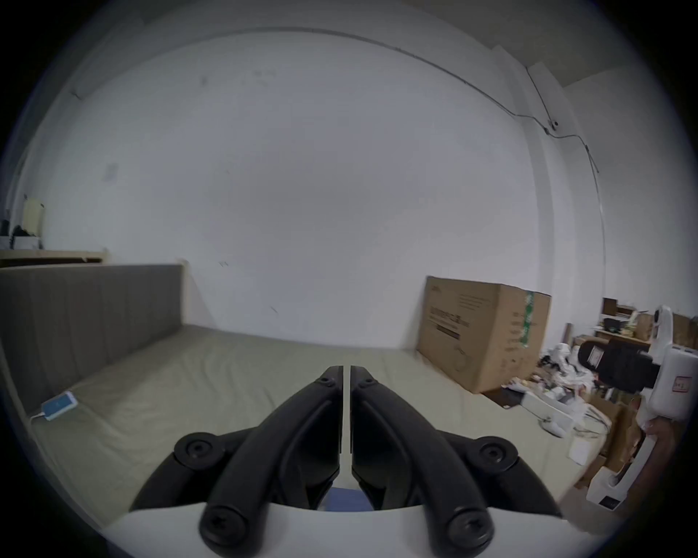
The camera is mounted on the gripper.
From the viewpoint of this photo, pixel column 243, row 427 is 16in away.
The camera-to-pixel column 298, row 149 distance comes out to 43in.
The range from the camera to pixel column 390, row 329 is 50in.
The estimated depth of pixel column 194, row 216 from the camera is 39in.
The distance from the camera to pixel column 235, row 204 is 41in.
